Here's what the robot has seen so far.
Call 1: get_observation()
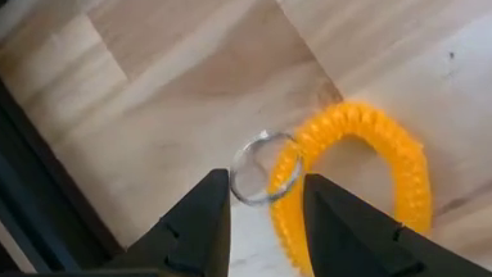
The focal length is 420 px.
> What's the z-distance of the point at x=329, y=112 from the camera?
12.3cm
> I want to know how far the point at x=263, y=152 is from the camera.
13.4cm
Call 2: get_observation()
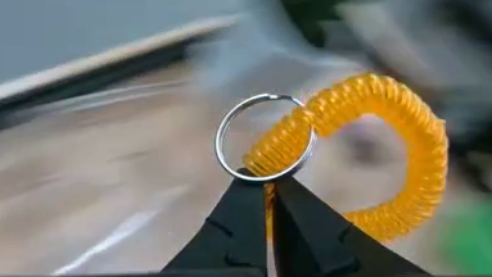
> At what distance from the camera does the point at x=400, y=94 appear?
10.8cm
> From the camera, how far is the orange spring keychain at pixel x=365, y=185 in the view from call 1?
12.8cm
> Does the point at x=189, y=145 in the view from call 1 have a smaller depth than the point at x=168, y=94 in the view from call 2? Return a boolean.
true
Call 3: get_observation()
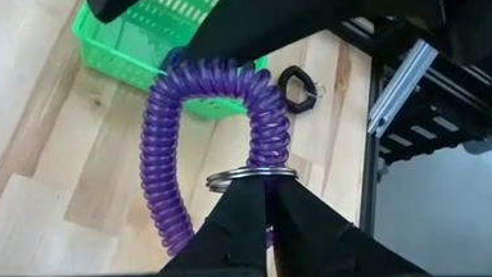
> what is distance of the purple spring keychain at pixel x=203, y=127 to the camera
37.6cm
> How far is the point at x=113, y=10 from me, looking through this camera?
9.7cm
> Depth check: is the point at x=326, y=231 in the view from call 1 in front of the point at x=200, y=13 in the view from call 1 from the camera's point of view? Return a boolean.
true
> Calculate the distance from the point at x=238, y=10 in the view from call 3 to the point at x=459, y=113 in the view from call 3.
55.0cm
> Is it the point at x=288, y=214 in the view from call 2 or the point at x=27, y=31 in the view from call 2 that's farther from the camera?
the point at x=27, y=31 in the view from call 2
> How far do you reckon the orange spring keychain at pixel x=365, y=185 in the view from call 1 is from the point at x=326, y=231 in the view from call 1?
4.5cm
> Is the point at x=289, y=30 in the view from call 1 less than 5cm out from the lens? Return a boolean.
false
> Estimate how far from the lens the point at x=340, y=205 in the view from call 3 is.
43.4cm
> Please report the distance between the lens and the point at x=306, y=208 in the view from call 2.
8.4cm
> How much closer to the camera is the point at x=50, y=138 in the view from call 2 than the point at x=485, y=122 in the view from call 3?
22.1cm
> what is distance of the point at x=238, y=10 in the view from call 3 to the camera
12.8cm
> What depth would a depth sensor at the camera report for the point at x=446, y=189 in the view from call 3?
188.8cm
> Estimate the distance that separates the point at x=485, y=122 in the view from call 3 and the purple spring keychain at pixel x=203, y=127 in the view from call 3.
44.0cm
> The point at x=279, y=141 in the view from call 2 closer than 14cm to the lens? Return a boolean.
true
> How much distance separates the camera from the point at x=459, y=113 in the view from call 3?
58.8cm
